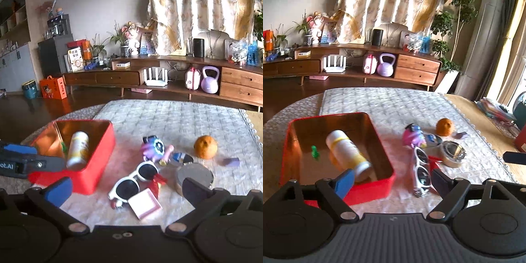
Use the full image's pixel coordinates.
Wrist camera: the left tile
Camera distance of the small purple block @ (231, 161)?
[A] 10.1 centimetres
[B] 31.7 centimetres
[C] 5.7 centimetres
[D] 17.9 centimetres
[B]
Camera distance of the counter @ (177, 118)?
[A] 24.5 centimetres
[B] 110.2 centimetres
[C] 52.0 centimetres
[C]
Camera distance of the purple toy @ (154, 148)?
[A] 13.2 centimetres
[B] 21.2 centimetres
[C] 54.4 centimetres
[D] 33.9 centimetres
[D]
Camera distance of the kettlebell @ (210, 79)?
[A] 36.9 centimetres
[B] 286.7 centimetres
[C] 73.0 centimetres
[D] 144.7 centimetres
[D]
Camera distance of the long low sideboard @ (177, 79)?
[A] 367.0 centimetres
[B] 48.0 centimetres
[C] 94.5 centimetres
[D] 186.2 centimetres
[D]
Camera distance of the white sunglasses @ (134, 182)?
[A] 56.3 centimetres
[B] 29.7 centimetres
[B]
